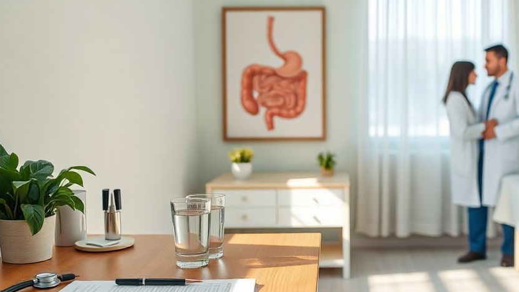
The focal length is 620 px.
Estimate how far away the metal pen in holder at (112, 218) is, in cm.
175.4
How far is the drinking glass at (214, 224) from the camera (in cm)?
147.8
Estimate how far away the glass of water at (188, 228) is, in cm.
141.3
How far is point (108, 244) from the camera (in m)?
1.654
